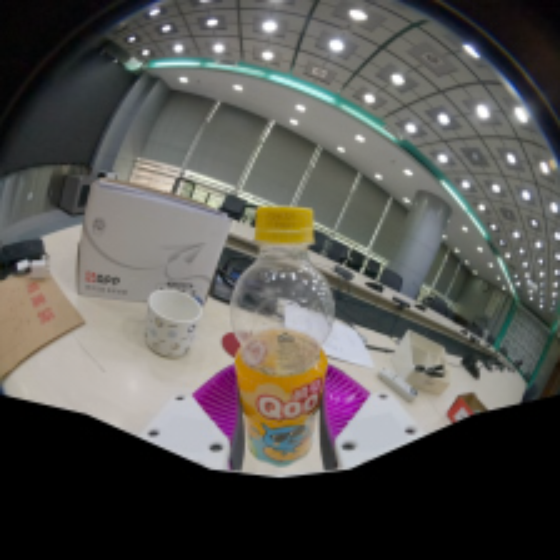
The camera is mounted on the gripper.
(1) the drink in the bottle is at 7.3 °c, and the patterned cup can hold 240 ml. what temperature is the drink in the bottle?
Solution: 7.3 °c
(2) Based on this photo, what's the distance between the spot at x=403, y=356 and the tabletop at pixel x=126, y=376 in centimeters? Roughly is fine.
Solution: 73 cm
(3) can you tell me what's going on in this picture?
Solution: a fisheye view of a gripper with purple pads at a yellow-capped qoo drink bottle on a pale table, with a patterned cup, a white box and other bits around it in a big room.
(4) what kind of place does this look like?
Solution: a large conference or meeting room
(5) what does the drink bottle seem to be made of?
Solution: it looks like clear plastic.
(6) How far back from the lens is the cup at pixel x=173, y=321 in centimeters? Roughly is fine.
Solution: 28 cm
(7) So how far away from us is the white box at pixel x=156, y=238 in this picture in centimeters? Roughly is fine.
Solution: 35 cm
